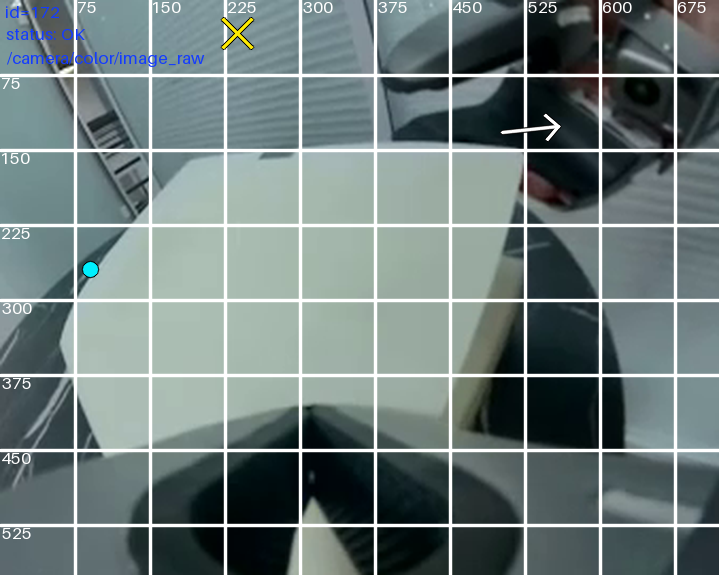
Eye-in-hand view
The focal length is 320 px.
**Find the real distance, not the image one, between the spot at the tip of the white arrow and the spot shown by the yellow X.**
About 25.3 inches

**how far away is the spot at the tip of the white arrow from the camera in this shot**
About 5.5 inches

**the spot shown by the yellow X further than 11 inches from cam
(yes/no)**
Yes

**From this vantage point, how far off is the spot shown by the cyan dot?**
About 18.3 inches

